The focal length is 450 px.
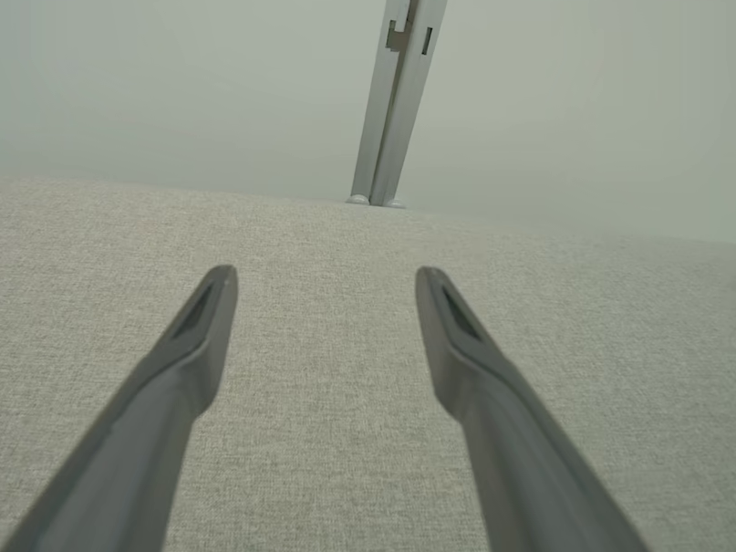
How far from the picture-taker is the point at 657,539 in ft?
0.672

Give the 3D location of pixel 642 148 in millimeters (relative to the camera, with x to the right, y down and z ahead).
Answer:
(452, -212, 775)

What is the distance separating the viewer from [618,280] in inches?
15.02

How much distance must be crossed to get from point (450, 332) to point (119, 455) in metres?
0.059

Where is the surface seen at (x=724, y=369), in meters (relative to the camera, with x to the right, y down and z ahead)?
(0.229, 0.060, 0.310)

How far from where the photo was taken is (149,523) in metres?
0.060

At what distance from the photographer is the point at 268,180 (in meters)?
0.686

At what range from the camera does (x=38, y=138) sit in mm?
578

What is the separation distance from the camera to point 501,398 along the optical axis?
75 millimetres

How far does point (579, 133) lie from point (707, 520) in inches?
25.51

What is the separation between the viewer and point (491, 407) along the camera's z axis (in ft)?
0.245

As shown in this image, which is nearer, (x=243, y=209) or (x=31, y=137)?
(x=243, y=209)

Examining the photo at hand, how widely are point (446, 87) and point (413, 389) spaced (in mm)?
544

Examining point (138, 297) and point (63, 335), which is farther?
point (138, 297)

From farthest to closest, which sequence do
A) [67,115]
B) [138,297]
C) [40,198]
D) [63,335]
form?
[67,115], [40,198], [138,297], [63,335]

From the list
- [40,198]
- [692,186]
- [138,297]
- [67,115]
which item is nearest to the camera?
[138,297]

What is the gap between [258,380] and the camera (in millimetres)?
223

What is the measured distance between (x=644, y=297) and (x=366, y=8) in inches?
18.65

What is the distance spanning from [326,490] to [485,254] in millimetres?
247

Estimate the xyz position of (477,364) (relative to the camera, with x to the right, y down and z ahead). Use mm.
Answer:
(19, 15, 81)

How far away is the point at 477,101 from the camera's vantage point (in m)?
0.678

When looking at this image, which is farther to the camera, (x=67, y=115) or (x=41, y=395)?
(x=67, y=115)

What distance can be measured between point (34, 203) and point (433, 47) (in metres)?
0.537
